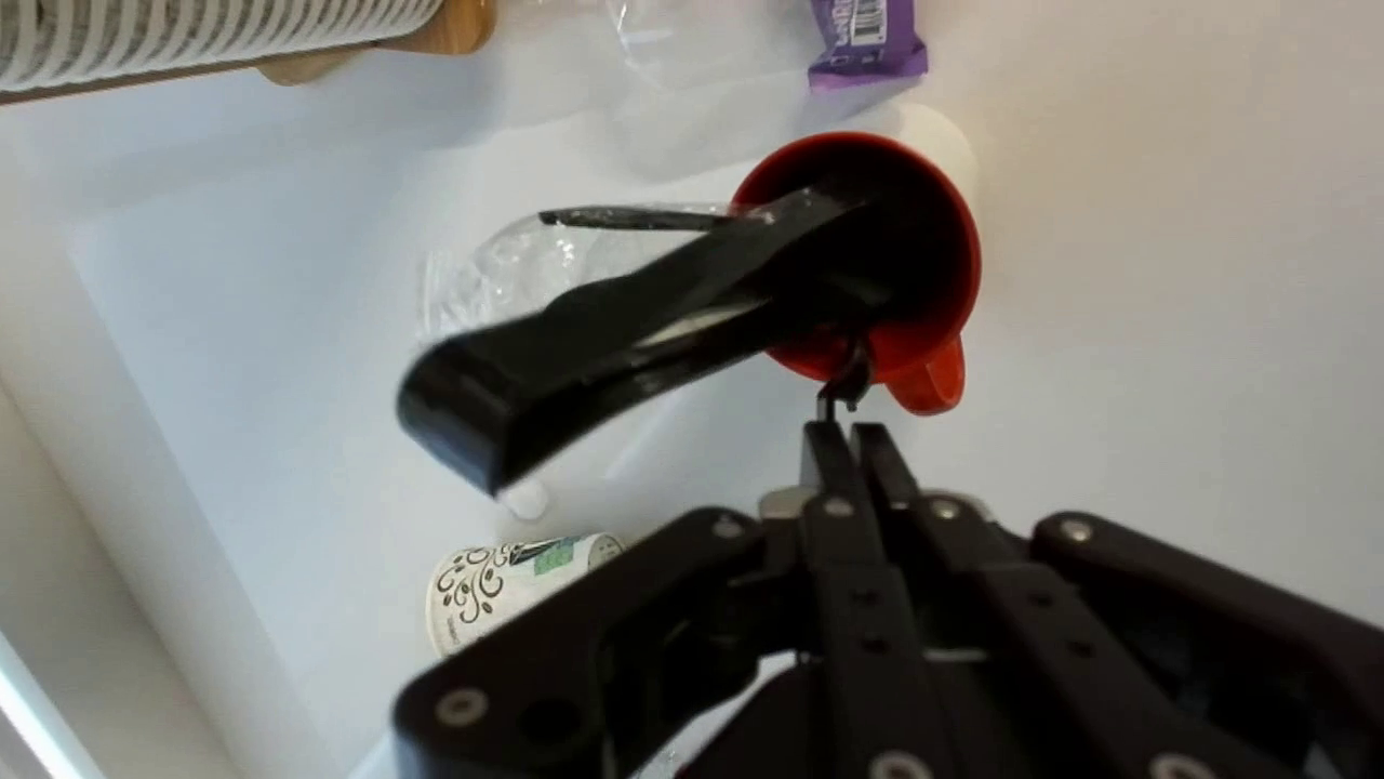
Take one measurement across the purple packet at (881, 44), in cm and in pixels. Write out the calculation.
Real size ≈ 4.0 cm
Opposite edges: (825, 44), (923, 44)
Apparent size = 923 - 825 = 98 px
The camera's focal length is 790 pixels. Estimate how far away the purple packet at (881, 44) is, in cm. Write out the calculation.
Distance from the camera = focal length * real size / apparent size = 790 * 4.0 / 98 = 32.2 cm
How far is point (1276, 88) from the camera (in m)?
0.290
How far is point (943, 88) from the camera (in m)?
0.329
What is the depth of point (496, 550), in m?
0.509
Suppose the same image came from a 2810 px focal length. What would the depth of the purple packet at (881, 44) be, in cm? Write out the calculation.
Distance from the camera = focal length * real size / apparent size = 2810 * 4.0 / 98 = 114.7 cm
